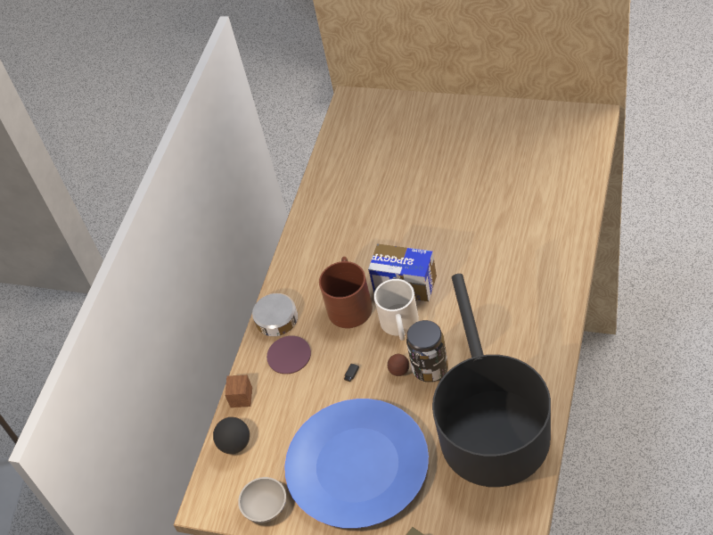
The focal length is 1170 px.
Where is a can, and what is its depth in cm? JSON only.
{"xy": [274, 315], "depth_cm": 225.6}
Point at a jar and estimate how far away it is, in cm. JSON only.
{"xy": [427, 350], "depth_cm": 206.8}
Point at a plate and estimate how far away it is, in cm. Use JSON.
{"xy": [356, 463], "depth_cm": 206.4}
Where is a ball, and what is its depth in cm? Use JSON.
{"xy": [397, 365], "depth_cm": 213.8}
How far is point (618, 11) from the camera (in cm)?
231.4
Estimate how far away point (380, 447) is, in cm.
207.7
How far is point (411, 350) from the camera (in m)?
2.086
